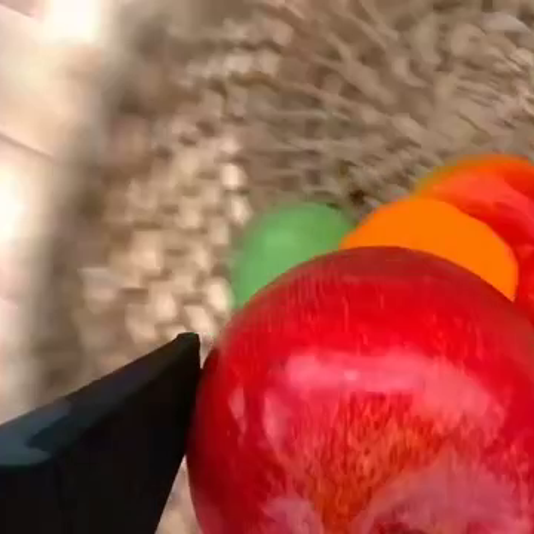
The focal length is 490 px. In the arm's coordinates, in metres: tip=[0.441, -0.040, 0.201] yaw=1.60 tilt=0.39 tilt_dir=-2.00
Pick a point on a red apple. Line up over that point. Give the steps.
Red apple: pixel (387, 399)
Spot straight below the gripper: (381, 351)
Error right in the picture: about 0.010 m
Error up in the picture: about 0.006 m (measured in the arm's xy plane; from this camera angle, the point appears below the landing spot)
Picture right, in the arm's axes = (cos(yaw), sin(yaw)) = (cos(1.60), sin(1.60)) = (-0.029, 1.000)
Picture up, in the arm's axes = (-sin(yaw), cos(yaw)) = (-1.000, -0.029)
Move = error right * picture right + error up * picture up = 0.010 * (-0.029, 1.000) + 0.006 * (-1.000, -0.029) = (-0.006, 0.010) m
New position = tip + move = (0.441, -0.040) + (-0.006, 0.010) = (0.435, -0.030) m
Distance to move = sqrt((-0.006)^2 + 0.010^2) = 0.012 m
Lined up before the move (within 0.02 m)? 0.012 < 0.02, so yes
